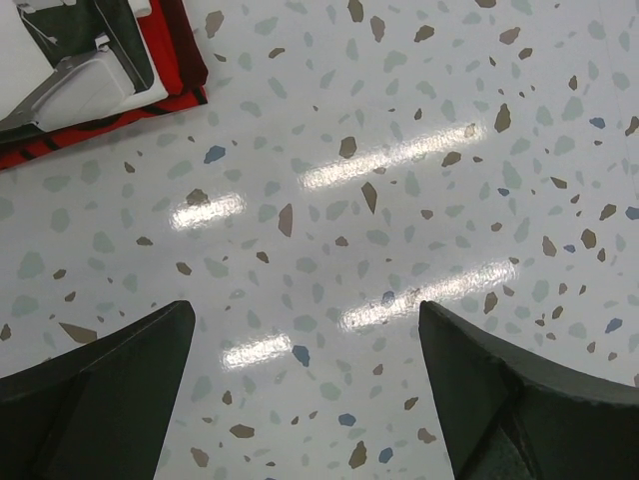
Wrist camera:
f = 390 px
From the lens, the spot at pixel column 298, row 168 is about three hundred twenty-four millimetres away.
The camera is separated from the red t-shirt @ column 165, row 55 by two hundred sixty millimetres.
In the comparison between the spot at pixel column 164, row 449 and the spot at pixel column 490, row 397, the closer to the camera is the spot at pixel column 490, row 397.
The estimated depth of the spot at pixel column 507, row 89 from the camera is three hundred thirty-eight millimetres.
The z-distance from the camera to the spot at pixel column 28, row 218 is three hundred five millimetres.
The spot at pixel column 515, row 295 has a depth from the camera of three hundred fifty-four millimetres.
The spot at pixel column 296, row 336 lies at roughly three hundred thirty-six millimetres from the camera.
